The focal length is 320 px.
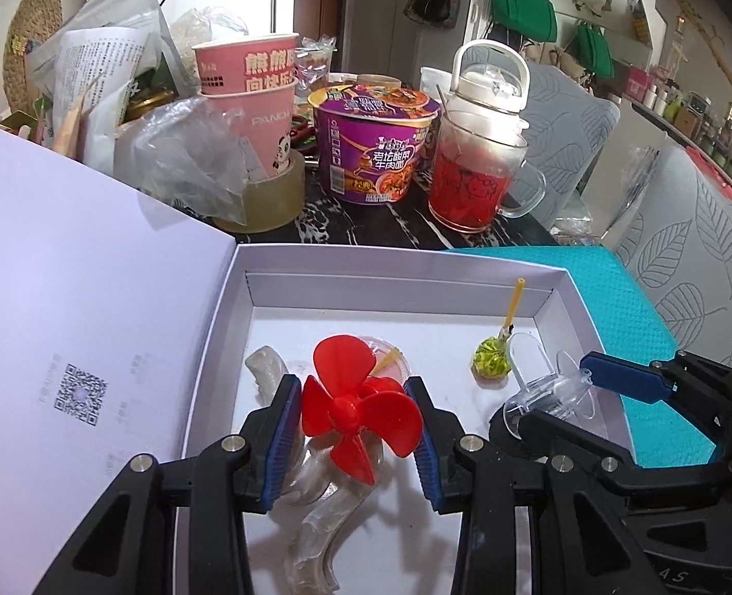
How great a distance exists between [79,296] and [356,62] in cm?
359.1

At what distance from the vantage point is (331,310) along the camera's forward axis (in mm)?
209

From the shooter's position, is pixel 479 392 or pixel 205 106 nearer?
pixel 205 106

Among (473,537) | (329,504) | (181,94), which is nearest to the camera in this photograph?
(473,537)

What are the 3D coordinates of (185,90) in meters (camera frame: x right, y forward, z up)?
(-0.237, 0.302, 0.281)

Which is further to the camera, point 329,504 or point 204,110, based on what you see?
point 204,110

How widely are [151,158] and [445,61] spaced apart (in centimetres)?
201.1

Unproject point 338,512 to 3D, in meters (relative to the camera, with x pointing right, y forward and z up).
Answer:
(-0.010, 0.106, -0.088)

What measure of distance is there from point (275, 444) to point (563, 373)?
14.1 centimetres

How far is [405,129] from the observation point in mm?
255

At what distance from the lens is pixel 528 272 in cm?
19.1

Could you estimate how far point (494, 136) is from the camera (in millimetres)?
261

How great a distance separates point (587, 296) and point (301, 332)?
265mm

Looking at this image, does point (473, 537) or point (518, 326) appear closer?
point (473, 537)

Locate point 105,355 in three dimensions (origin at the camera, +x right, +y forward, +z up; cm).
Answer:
(-9.9, 8.8, -2.2)

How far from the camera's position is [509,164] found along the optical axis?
0.24 metres

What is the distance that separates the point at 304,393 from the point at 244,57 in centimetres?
21.9

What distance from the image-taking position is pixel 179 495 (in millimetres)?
58

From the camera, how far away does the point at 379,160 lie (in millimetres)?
276

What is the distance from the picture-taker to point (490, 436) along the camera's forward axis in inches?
6.31

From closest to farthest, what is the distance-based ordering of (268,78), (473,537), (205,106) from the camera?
(473,537) → (205,106) → (268,78)

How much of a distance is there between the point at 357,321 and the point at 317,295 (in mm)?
32

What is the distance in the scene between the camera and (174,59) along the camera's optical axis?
26.1 cm
